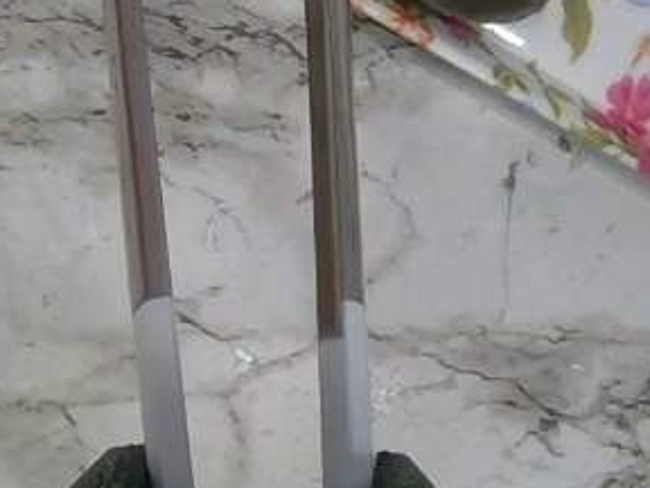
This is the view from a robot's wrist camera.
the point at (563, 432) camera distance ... 28 cm
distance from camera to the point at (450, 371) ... 26 cm
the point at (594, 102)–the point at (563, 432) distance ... 9 cm
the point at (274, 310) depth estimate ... 25 cm
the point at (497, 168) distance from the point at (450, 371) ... 6 cm
